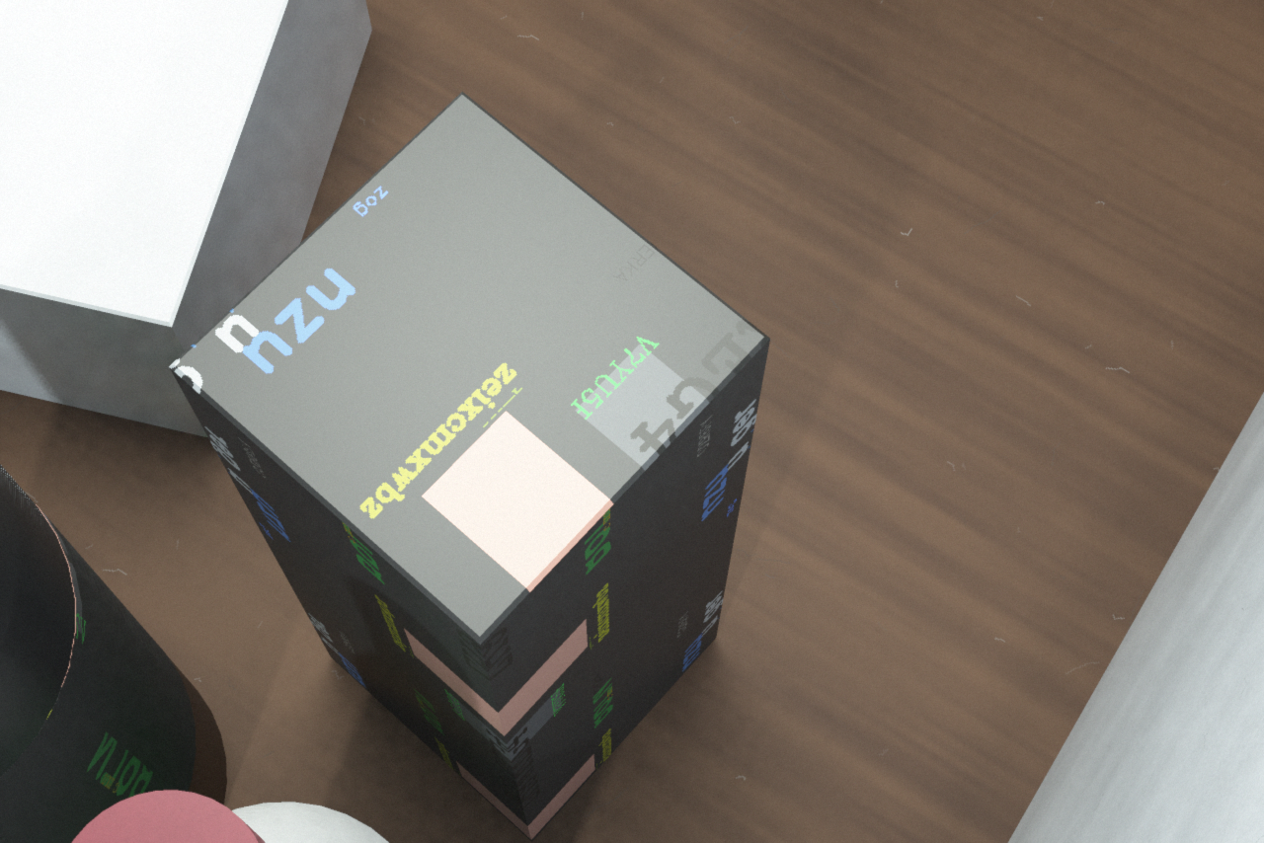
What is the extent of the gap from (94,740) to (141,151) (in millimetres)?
160

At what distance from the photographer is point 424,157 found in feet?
1.120

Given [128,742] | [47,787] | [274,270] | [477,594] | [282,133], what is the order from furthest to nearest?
[282,133] > [128,742] > [47,787] > [274,270] > [477,594]

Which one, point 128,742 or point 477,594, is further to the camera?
point 128,742

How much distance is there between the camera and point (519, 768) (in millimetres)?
411

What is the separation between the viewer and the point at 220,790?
493mm

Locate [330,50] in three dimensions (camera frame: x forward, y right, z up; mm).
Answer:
(542, -84, 104)

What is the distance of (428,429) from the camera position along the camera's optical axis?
0.323 meters

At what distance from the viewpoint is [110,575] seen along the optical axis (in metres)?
0.520

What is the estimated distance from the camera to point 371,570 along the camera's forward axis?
1.099 feet

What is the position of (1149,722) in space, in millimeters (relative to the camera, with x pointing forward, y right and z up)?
(363, 97, -56)

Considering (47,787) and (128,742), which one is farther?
(128,742)

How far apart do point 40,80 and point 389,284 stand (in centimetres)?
19.4

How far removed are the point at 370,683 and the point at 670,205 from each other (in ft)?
0.549

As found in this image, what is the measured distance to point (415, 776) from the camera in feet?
1.644

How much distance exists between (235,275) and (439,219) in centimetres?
17.8

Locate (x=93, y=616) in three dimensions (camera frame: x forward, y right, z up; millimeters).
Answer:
(375, -104, -38)

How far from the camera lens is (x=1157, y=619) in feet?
1.505

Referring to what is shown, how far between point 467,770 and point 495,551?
0.174 m

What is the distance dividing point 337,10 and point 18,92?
9.7 cm

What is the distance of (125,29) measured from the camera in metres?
0.489

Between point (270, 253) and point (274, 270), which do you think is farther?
point (270, 253)

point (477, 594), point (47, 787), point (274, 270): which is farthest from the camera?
point (47, 787)
